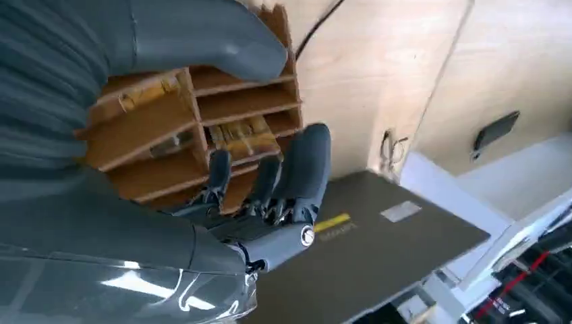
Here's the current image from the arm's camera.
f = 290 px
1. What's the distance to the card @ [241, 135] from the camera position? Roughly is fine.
~29 centimeters
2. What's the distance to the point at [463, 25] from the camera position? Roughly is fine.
~51 centimeters
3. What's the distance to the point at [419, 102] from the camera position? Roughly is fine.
~58 centimeters
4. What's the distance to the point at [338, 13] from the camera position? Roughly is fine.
~37 centimeters
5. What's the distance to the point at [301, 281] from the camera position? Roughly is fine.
~36 centimeters
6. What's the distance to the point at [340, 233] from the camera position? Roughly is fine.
~44 centimeters
